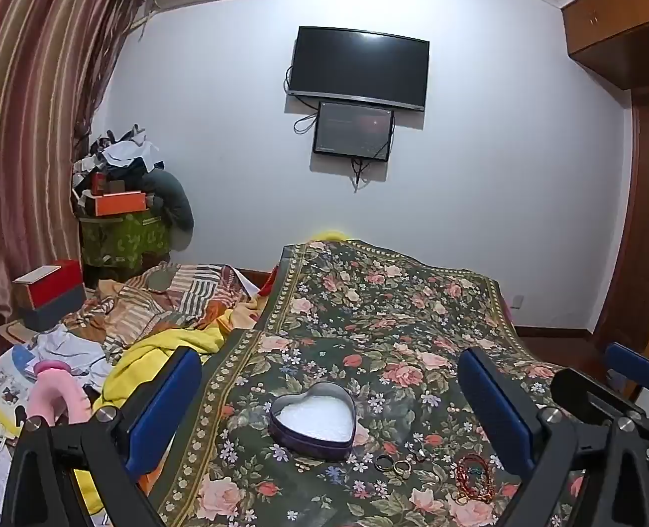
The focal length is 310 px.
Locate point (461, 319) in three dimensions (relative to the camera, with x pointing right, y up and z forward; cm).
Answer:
(39.7, -16.3, 81.9)

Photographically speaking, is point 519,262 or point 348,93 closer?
point 348,93

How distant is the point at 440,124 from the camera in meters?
1.474

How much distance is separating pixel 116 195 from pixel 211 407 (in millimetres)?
1341

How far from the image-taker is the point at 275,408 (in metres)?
0.315

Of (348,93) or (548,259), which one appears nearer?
(348,93)

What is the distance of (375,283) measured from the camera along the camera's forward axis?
0.898 metres

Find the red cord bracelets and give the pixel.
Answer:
(474, 477)

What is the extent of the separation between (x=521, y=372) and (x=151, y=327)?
34.08 inches

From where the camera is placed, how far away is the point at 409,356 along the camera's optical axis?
1.505ft

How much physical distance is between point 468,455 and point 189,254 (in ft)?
6.041

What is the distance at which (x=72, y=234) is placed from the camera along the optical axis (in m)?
1.263

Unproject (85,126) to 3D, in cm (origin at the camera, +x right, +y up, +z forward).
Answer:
(-155.1, 88.2, 137.9)

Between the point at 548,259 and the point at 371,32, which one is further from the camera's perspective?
the point at 548,259

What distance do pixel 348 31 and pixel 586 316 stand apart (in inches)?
102.17

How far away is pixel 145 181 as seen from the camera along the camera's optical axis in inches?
53.26

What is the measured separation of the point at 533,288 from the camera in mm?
1698

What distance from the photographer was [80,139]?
137.6cm
